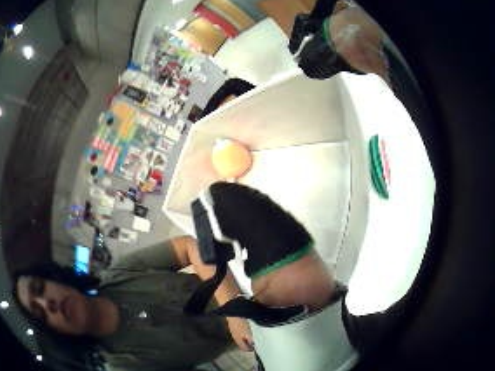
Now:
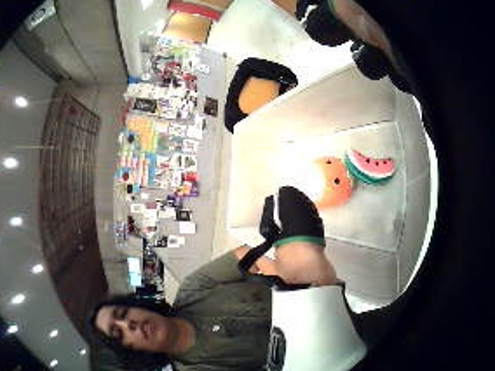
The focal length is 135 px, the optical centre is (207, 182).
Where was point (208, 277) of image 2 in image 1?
[140, 261]
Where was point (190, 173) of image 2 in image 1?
[158, 171]
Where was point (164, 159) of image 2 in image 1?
[136, 151]
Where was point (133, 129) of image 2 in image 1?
[115, 113]
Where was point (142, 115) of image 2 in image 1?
[128, 103]
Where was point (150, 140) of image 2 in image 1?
[128, 128]
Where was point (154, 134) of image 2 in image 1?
[133, 124]
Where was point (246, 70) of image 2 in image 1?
[230, 87]
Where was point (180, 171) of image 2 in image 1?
[148, 166]
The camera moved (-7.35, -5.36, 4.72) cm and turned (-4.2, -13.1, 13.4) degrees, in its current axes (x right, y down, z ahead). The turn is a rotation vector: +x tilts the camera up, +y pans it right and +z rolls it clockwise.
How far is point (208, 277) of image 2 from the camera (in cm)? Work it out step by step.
In image 1: (140, 261)
Lens distortion: too large to triangulate
Estimated depth ≈ 39.1 cm
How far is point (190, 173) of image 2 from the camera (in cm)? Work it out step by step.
In image 1: (158, 171)
Lens distortion: small
With the camera's turn undone = (158, 171) rotated by (4.2, 13.1, -13.4) degrees = (188, 170)
Disparity in y = 170 − 173 = -3 px, too small to triangulate
Estimated depth ≈ 223.1 cm
